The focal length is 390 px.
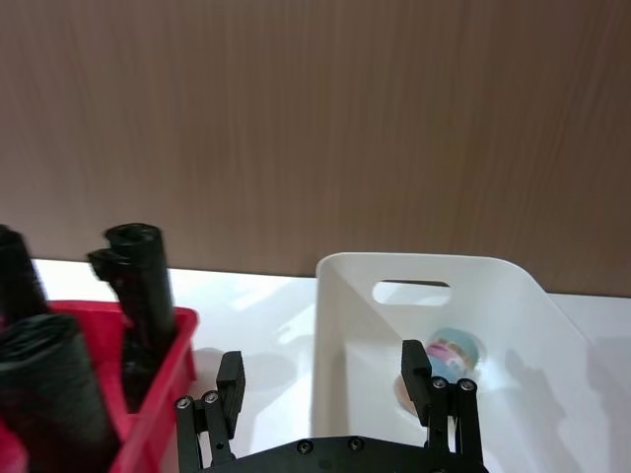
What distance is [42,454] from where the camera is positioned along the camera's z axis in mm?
217

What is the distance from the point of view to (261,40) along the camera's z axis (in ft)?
1.343

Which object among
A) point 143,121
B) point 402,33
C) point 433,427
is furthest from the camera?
point 143,121

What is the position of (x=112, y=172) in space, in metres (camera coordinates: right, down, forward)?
(-0.259, -0.083, 0.499)

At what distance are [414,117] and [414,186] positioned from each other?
3.27 inches

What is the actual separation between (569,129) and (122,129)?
0.516 m

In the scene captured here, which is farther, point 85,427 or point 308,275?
point 308,275

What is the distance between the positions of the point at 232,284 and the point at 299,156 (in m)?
0.201

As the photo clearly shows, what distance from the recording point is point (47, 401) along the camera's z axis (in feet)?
0.658

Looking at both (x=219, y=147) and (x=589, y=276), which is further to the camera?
(x=589, y=276)

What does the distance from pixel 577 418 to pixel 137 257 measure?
1.138 ft

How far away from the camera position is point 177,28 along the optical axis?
0.410 meters

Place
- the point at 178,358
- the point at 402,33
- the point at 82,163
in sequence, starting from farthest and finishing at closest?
the point at 82,163
the point at 402,33
the point at 178,358

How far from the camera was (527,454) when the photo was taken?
0.325 meters

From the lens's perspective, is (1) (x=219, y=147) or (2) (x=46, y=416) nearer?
(2) (x=46, y=416)

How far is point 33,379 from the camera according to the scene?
0.191m

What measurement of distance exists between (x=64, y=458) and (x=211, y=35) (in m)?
0.393

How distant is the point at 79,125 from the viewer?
0.472 m

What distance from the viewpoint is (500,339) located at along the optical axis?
0.390m

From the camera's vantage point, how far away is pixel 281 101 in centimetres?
43.7

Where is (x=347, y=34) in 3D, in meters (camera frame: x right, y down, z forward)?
(0.035, -0.209, 0.399)

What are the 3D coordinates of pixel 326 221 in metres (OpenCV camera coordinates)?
(0.018, -0.021, 0.507)

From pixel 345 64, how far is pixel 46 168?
404mm
